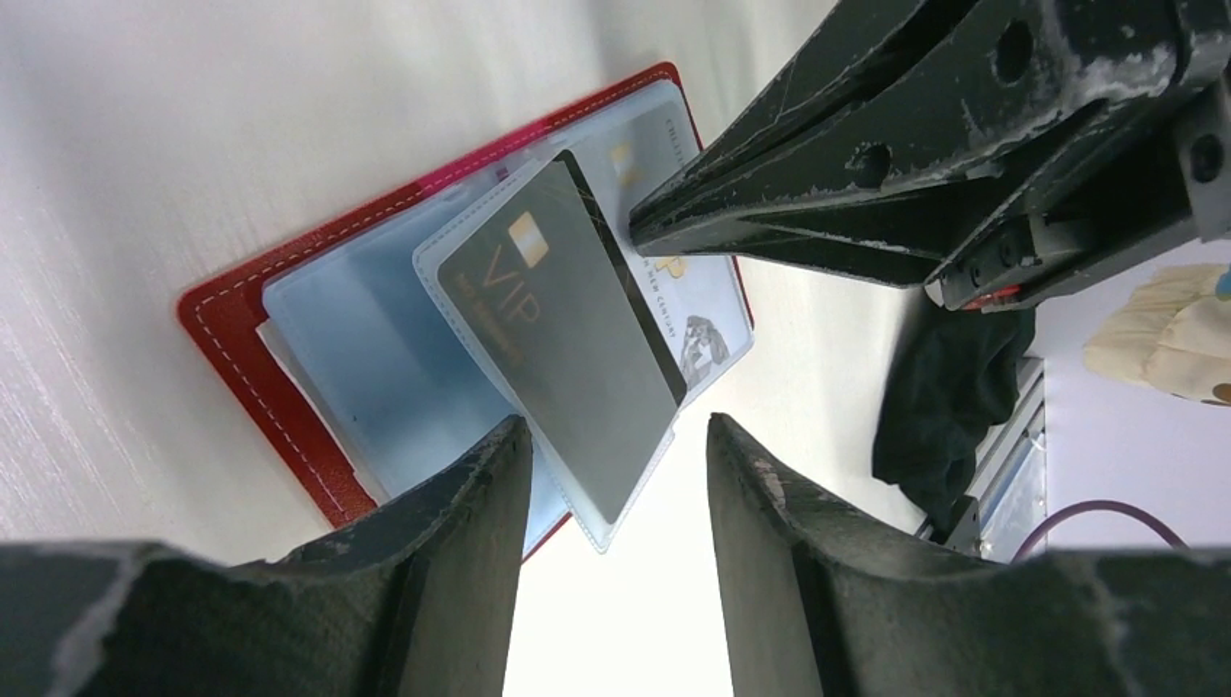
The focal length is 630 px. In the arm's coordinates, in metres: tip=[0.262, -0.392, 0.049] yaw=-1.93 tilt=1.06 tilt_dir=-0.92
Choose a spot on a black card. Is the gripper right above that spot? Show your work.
Black card: at (566, 341)
Where the gripper would land: (563, 419)
Offset right in the picture: about 0.003 m
Offset up in the picture: about 0.020 m
Picture right, in the arm's axes = (cos(yaw), sin(yaw)) = (cos(-1.93), sin(-1.93)) = (-0.352, -0.936)
Picture up, in the arm's axes = (-sin(yaw), cos(yaw)) = (0.936, -0.352)
Move = offset right * picture right + offset up * picture up = 0.003 * (-0.352, -0.936) + 0.020 * (0.936, -0.352) = (0.018, -0.010) m
Target = tip + move = (0.262, -0.392) + (0.018, -0.010) = (0.280, -0.402) m
Length of the move = sqrt(0.018^2 + (-0.010)^2) = 0.021 m
Lined up (within 0.02 m)? 0.021 >= 0.02, so no
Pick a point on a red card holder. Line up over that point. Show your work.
Red card holder: at (263, 341)
Where the gripper would land: (563, 419)
Offset right in the picture: about -0.066 m
Offset up in the picture: about 0.022 m
Picture right, in the arm's axes = (cos(yaw), sin(yaw)) = (cos(-1.93), sin(-1.93)) = (-0.352, -0.936)
Picture up, in the arm's axes = (-sin(yaw), cos(yaw)) = (0.936, -0.352)
Move = offset right * picture right + offset up * picture up = -0.066 * (-0.352, -0.936) + 0.022 * (0.936, -0.352) = (0.044, 0.054) m
Target = tip + move = (0.262, -0.392) + (0.044, 0.054) = (0.306, -0.338) m
Length of the move = sqrt(0.044^2 + 0.054^2) = 0.070 m
Lined up before the move (within 0.02 m)? 0.070 >= 0.02, so no
